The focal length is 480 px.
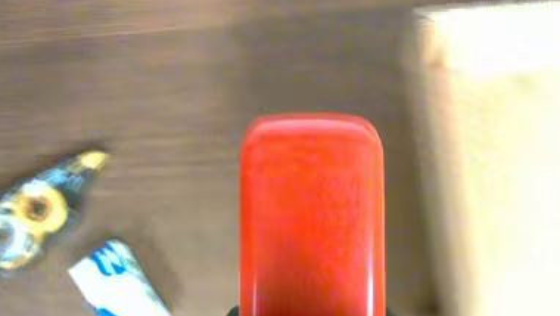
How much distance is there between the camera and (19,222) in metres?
0.29

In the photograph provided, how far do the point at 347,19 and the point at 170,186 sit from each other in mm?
150

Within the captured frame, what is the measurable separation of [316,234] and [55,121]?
0.28 meters

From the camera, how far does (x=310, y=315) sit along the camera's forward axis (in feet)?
0.21

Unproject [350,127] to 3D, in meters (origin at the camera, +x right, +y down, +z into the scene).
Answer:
(0.010, -0.004, 0.068)

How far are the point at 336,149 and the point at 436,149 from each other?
0.23 meters

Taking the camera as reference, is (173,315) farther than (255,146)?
Yes

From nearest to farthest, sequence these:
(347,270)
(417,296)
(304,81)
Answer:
1. (347,270)
2. (417,296)
3. (304,81)

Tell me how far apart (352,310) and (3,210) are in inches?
11.22

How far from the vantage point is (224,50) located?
304 mm

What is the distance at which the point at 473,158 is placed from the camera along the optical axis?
28.1 cm

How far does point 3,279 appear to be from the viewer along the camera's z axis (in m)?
0.30

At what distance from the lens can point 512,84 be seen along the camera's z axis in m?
0.28

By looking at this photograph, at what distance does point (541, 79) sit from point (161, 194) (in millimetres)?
243

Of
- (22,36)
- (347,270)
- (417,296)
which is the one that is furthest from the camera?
(22,36)

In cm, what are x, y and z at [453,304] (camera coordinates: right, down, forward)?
(10.2, 8.6, 27.4)

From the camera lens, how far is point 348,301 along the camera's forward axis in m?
0.07

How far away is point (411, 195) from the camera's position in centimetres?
28.2

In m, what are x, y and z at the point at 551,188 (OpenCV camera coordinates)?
(0.164, 0.018, 0.275)

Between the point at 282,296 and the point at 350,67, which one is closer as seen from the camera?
the point at 282,296

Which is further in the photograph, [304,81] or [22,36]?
[22,36]

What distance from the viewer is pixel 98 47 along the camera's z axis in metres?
0.31

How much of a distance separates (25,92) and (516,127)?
30.6 cm
